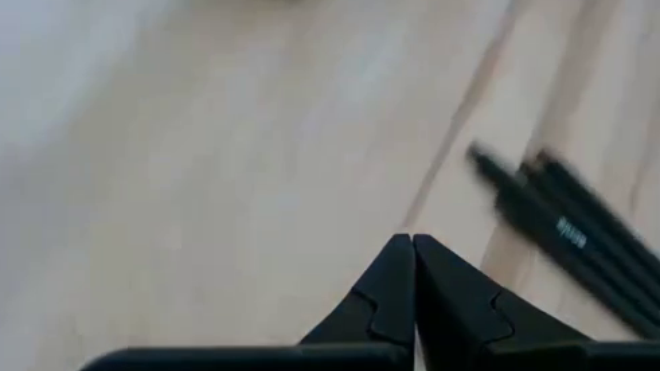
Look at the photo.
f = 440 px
Find the real distance, not the image one, between point (304, 218) and point (85, 70). ~0.146 metres.
Find the real distance, not the image one, between point (648, 47) and point (506, 121). ~0.134 metres.
Find the real distance, not the image one, between point (485, 10) and point (640, 211). ~0.161 metres.
i need the depth for point (640, 211) ~0.241 metres.
Of point (648, 47) and point (304, 218), which has the smaller depth? Point (304, 218).
